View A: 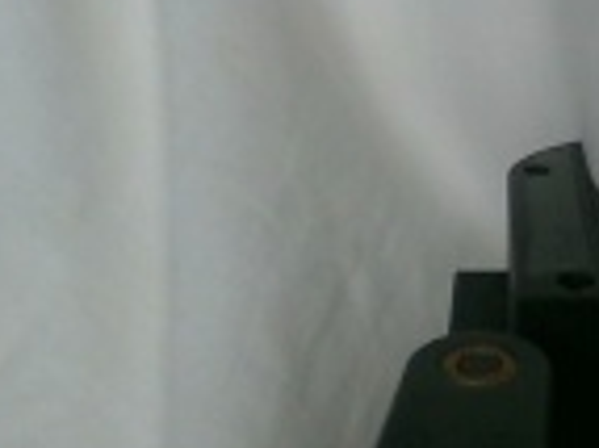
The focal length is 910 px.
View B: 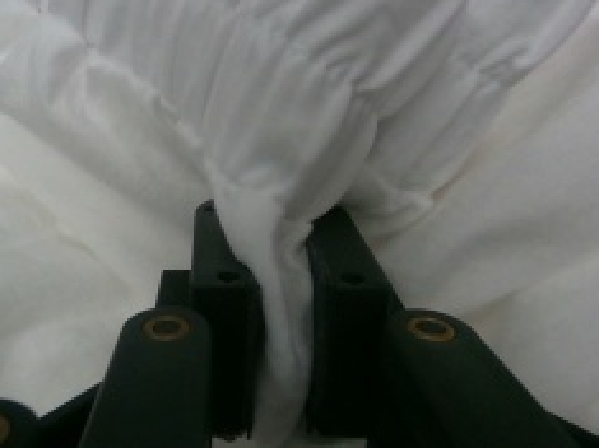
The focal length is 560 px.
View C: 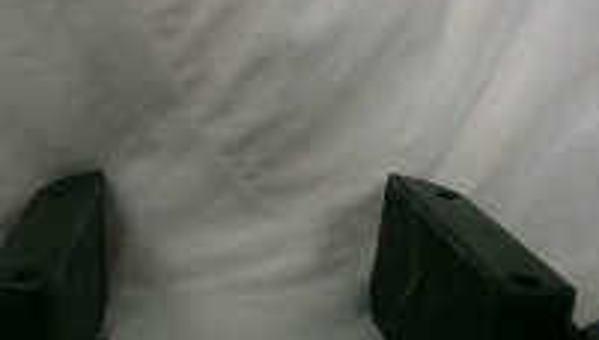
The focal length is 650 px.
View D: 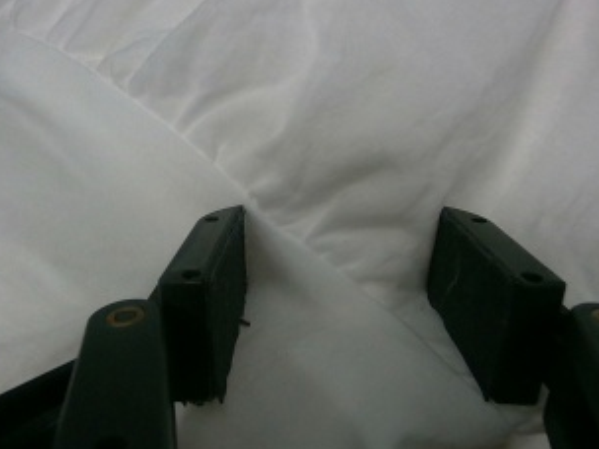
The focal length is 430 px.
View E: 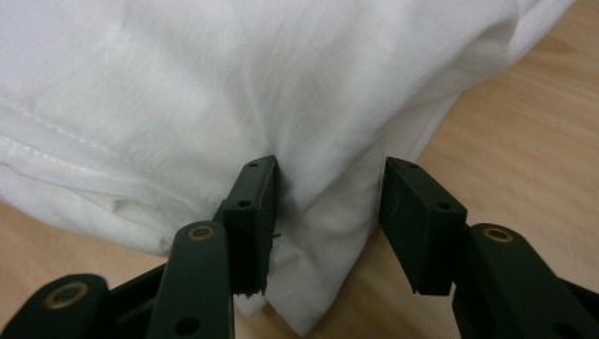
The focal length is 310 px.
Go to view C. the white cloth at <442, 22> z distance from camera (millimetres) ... 147
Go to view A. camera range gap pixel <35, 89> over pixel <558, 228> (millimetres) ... 102
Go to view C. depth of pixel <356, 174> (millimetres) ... 132
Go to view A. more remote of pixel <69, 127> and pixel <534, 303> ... pixel <69, 127>
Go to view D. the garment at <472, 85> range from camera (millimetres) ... 106
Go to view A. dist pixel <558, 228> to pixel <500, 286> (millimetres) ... 8
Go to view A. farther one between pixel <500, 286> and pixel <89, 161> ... pixel <89, 161>
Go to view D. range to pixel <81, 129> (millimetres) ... 151
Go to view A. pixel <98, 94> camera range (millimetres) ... 184
